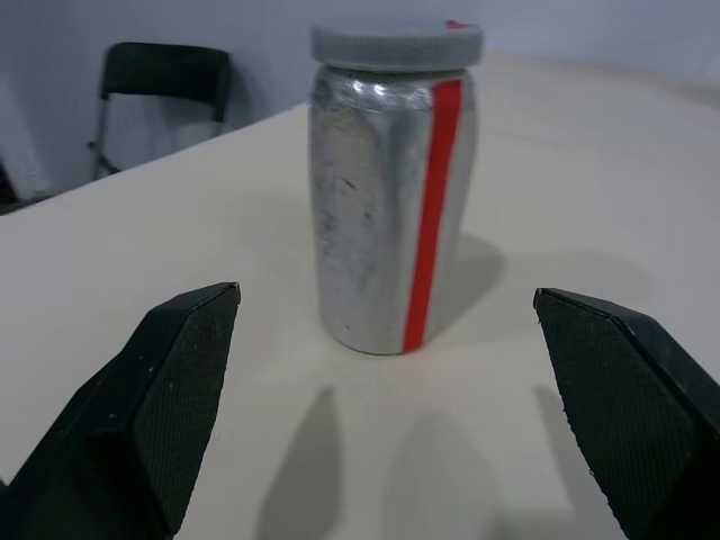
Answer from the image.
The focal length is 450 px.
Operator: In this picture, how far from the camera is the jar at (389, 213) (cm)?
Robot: 14.3
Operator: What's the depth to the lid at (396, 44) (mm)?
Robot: 121
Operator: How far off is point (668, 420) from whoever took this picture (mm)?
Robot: 62
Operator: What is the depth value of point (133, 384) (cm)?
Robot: 6.2
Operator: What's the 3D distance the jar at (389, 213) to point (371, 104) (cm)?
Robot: 3.4
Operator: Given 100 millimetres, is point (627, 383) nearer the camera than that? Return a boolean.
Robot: True
